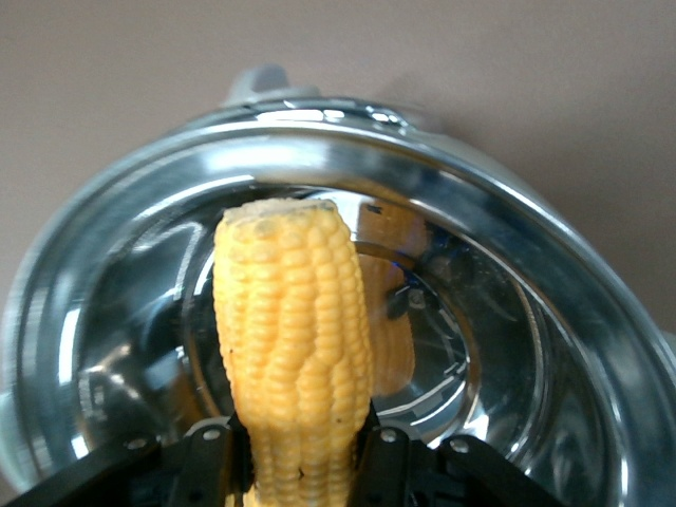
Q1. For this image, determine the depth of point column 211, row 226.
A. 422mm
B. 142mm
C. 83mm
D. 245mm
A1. B.

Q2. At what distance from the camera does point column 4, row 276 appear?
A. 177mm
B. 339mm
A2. B.

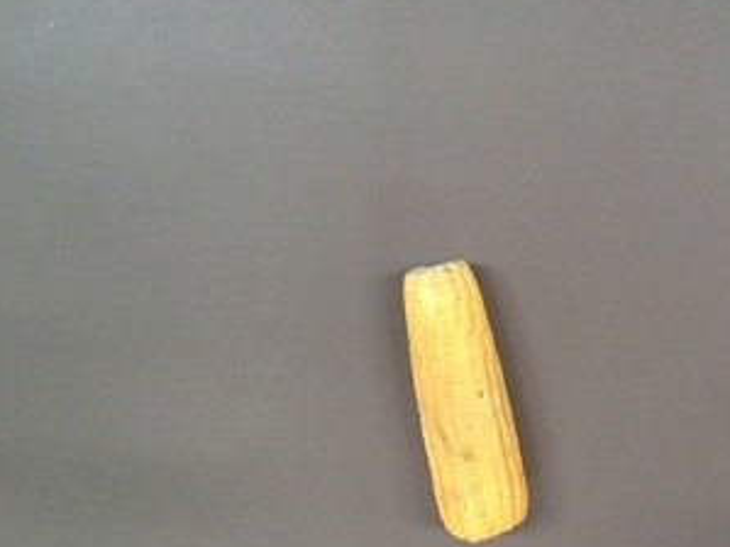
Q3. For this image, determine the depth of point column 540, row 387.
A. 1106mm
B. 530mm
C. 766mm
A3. B.

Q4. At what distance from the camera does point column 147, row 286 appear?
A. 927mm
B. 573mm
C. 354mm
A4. B.

